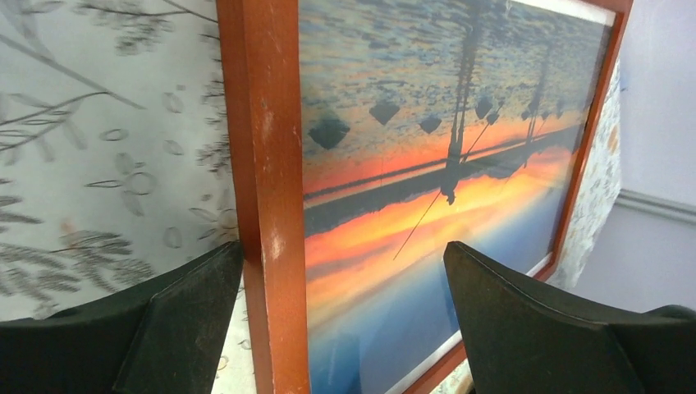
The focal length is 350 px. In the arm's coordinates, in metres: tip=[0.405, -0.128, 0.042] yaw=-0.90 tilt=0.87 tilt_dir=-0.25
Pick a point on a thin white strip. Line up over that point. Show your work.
Thin white strip: at (605, 18)
Going straight down, the gripper lands at: (304, 223)
Error right in the picture ~ 0.374 m
Error up in the picture ~ 0.112 m
Picture right, in the arm's axes = (cos(yaw), sin(yaw)) = (cos(-0.90), sin(-0.90)) = (0.622, -0.783)
Picture up, in the arm's axes = (-sin(yaw), cos(yaw)) = (0.783, 0.622)
Move = error right * picture right + error up * picture up = 0.374 * (0.622, -0.783) + 0.112 * (0.783, 0.622) = (0.320, -0.223) m
Goal = tip + move = (0.405, -0.128) + (0.320, -0.223) = (0.725, -0.351) m
Distance to move = sqrt(0.320**2 + (-0.223)**2) = 0.390 m
Lined up before moving (within 0.02 m)? 0.390 >= 0.02, so no
